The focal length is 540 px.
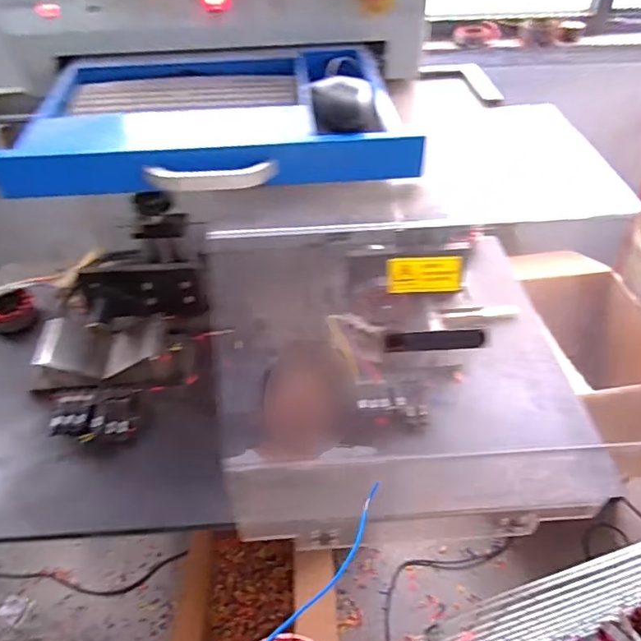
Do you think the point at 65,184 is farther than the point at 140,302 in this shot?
No

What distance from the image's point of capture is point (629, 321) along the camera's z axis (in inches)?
51.11

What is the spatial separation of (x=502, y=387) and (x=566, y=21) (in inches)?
43.66

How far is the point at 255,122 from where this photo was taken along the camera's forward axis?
0.655 m

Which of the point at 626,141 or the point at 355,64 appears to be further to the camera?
the point at 626,141

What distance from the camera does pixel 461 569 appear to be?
4.417 feet

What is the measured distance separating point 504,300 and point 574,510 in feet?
1.250

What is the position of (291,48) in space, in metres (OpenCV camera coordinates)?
(-0.043, -0.376, 0.809)

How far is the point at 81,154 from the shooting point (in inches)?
22.48

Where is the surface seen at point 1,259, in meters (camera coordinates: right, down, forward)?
(-1.133, -0.203, 1.908)

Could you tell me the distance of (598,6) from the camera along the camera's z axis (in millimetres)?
1538

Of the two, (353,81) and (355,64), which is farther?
(355,64)

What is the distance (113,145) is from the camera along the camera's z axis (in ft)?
1.926

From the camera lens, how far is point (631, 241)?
159.6cm

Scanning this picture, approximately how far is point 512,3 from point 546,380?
131.6 cm

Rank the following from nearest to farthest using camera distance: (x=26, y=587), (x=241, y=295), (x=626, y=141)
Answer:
(x=241, y=295) → (x=26, y=587) → (x=626, y=141)

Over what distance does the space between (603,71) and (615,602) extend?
1.274 m

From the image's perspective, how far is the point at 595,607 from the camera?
986 millimetres

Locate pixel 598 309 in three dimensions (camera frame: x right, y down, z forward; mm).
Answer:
(674, -16, 1336)

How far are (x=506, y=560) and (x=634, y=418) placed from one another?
47.7 centimetres

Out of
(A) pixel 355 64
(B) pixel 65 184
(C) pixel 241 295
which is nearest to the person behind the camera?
(B) pixel 65 184

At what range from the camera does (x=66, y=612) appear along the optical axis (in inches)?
52.48

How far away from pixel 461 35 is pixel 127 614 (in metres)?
1.724
